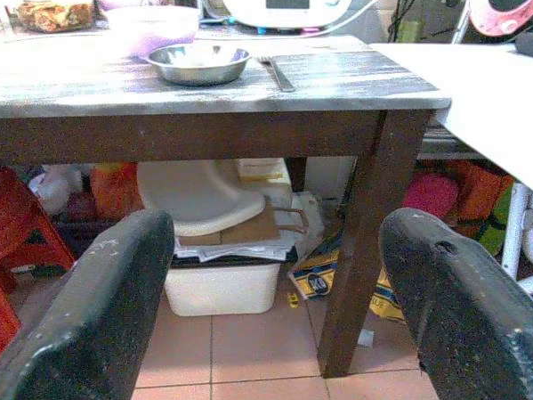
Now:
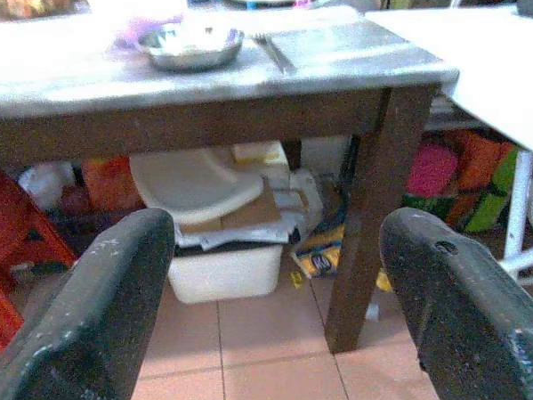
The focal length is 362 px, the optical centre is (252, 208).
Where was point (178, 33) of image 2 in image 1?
[187, 50]
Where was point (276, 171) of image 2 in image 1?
[278, 191]
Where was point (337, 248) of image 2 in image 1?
[334, 270]
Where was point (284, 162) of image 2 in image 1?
[287, 183]
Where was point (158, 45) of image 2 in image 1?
[168, 61]
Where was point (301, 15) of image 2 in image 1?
[306, 42]
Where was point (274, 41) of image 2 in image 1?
[278, 63]
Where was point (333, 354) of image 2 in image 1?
[324, 377]
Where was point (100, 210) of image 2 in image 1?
[105, 217]
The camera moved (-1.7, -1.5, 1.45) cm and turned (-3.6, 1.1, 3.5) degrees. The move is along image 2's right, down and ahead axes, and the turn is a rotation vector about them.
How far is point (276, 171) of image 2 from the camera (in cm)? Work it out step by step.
Same point in image 1: (278, 191)
Lens distortion: small
Without the rotation = (278, 191) rotated by (3.6, -1.1, -3.5) degrees = (269, 167)
Disparity in x = 269 - 276 = -7 px, too small to triangulate
Depth ≈ 104.3 cm
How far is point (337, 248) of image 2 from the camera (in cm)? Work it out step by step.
Same point in image 1: (334, 270)
Lens distortion: small
Without the rotation = (334, 270) rotated by (3.6, -1.1, -3.5) degrees = (329, 242)
Disparity in x = 329 - 337 = -8 px, too small to triangulate
Depth ≈ 94.6 cm
